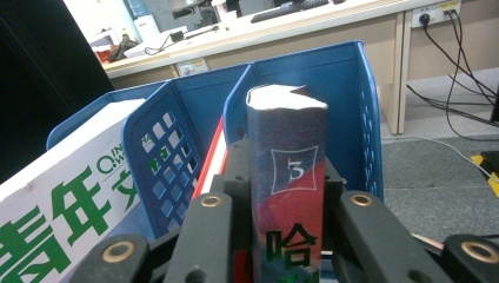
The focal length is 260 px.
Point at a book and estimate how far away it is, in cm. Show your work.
Position in the image: (286, 114)
Edges: (251, 183), (323, 183)
Size in the image = 323 − 251 = 72 px
Actual size ≈ 1.9 cm
Depth = focal length × actual size ÷ size in the image = 260 × 1.9 ÷ 72 = 6.9 cm
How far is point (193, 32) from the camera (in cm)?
175.3
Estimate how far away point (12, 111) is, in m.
1.136
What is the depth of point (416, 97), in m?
1.744
